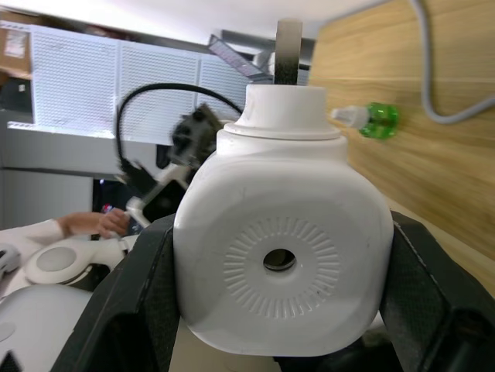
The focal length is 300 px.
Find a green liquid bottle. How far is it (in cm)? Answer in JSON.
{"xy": [375, 120], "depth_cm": 37.8}
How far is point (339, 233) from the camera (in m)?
0.07
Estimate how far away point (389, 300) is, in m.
0.08
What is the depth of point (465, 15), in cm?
30.7
